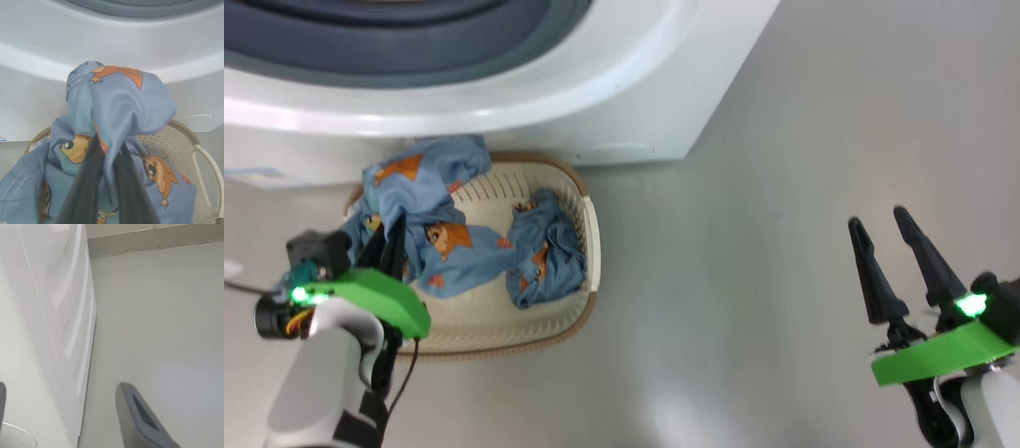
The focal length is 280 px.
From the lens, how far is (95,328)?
2.362 feet

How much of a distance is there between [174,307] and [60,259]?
0.433 metres

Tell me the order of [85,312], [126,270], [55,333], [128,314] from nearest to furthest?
[55,333] → [85,312] → [128,314] → [126,270]

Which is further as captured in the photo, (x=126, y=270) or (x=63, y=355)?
(x=126, y=270)

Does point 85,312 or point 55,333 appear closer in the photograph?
point 55,333

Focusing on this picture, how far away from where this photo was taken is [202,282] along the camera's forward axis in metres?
0.828

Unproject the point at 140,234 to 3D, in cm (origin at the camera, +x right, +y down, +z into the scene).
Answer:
(8.8, -33.0, 97.2)

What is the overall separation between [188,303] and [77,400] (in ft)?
1.394

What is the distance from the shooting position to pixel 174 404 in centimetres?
53.1

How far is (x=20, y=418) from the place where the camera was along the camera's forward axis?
14.46 inches

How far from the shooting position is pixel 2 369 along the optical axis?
11.71 inches

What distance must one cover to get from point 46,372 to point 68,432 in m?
0.122

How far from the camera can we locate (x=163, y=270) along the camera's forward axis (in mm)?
907

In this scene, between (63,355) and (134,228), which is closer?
(63,355)

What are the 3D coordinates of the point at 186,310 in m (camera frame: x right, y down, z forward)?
(0.176, -0.060, 0.738)

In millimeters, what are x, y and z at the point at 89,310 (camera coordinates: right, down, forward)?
(-50, -56, 627)

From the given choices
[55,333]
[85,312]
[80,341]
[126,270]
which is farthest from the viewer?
[126,270]

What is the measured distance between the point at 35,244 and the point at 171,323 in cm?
47.7

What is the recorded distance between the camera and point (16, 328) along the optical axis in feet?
0.842

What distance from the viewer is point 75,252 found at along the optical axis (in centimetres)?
49.9

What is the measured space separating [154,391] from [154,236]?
60.3cm

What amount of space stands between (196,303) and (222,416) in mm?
329

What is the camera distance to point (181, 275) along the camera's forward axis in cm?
87.0
